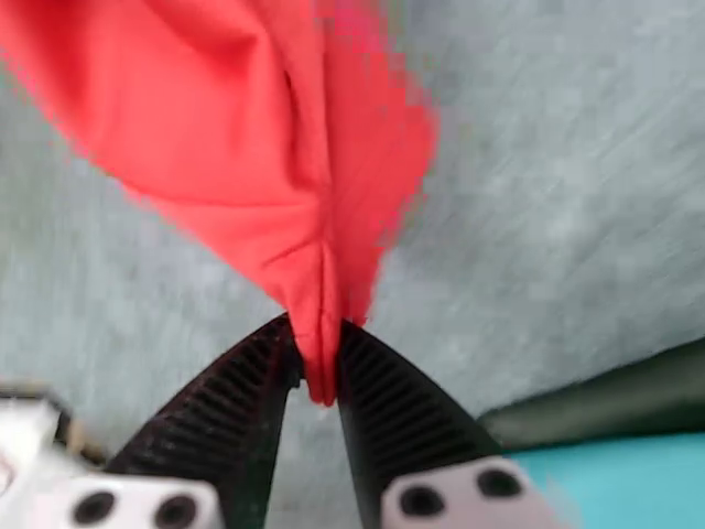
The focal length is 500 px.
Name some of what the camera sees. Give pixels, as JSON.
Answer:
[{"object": "red shirt", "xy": [277, 143]}]

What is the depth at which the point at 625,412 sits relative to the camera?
0.18 meters

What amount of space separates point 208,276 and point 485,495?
13.7 centimetres

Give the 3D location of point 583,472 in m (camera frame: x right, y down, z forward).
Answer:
(0.081, 0.074, 0.173)

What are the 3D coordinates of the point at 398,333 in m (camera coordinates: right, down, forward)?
(0.020, 0.029, 0.193)

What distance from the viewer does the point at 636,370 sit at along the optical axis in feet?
0.61

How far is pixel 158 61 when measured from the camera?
137mm

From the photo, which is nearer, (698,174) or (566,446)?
(698,174)

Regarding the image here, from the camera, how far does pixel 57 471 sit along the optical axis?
22.2 centimetres

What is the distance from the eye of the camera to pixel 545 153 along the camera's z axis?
154 millimetres

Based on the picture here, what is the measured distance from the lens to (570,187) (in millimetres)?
159

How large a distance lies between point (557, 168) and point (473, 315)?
2.39 inches

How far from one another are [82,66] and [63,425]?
17.7cm

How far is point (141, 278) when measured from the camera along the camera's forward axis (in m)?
0.19

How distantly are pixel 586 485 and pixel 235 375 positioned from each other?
136 millimetres

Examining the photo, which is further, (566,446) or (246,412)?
(566,446)

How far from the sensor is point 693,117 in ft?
0.48

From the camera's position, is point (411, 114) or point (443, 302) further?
point (443, 302)
